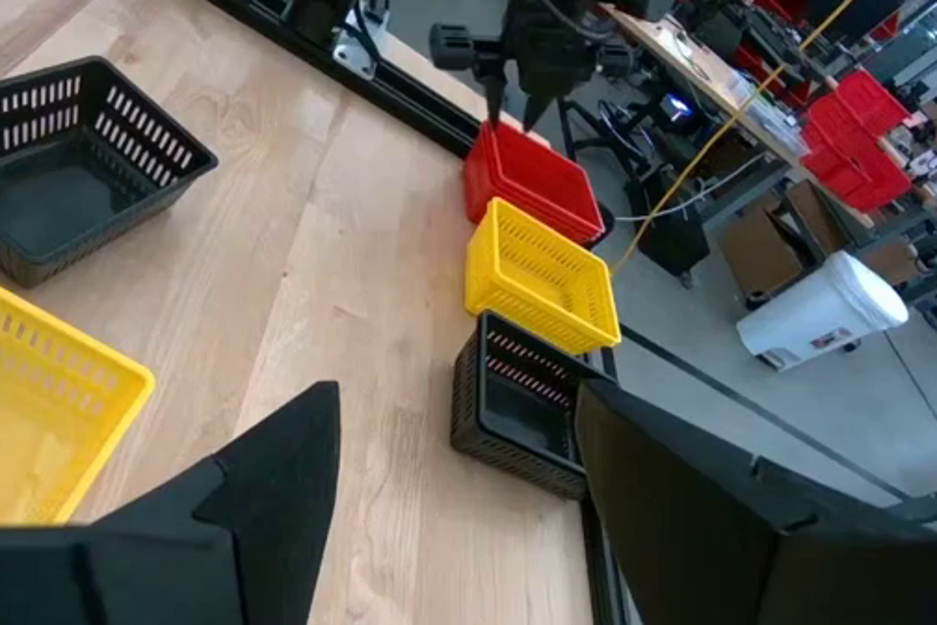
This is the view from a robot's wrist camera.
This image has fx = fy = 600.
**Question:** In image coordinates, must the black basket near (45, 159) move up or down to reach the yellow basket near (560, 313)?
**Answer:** down

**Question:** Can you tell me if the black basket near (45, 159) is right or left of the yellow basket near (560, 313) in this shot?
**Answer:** left

